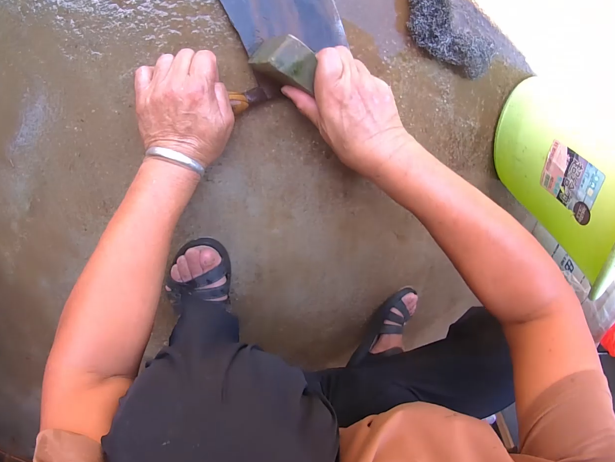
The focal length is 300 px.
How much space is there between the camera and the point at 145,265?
0.218 m

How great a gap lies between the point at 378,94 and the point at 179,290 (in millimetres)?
340

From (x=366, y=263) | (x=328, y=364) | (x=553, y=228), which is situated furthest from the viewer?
(x=328, y=364)

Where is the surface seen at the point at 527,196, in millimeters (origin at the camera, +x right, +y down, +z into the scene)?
(368, -62, 407)

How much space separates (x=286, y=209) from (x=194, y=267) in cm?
14.6

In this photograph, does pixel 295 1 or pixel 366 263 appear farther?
pixel 366 263

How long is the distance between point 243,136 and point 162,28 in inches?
6.26

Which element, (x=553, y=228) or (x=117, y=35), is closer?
(x=117, y=35)

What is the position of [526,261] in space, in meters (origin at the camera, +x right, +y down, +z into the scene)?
(0.197, 0.024, 0.219)

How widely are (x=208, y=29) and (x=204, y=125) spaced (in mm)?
115

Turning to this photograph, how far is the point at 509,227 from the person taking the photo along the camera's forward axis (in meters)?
0.231

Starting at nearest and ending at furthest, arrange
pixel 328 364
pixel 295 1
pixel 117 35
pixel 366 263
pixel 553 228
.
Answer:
1. pixel 117 35
2. pixel 295 1
3. pixel 553 228
4. pixel 366 263
5. pixel 328 364

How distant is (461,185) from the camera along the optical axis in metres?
0.244

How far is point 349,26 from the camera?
292mm

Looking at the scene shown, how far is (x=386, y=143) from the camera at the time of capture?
0.864 ft

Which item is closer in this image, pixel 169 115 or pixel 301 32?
pixel 169 115

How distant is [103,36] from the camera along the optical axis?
20.6 cm

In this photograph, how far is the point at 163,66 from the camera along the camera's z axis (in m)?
0.226

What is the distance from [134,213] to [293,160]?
0.680 feet

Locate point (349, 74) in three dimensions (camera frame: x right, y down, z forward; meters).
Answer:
(0.040, -0.141, 0.247)

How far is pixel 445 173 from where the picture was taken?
24.9 cm

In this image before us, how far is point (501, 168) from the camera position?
462mm

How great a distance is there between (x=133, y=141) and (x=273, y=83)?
0.167 m
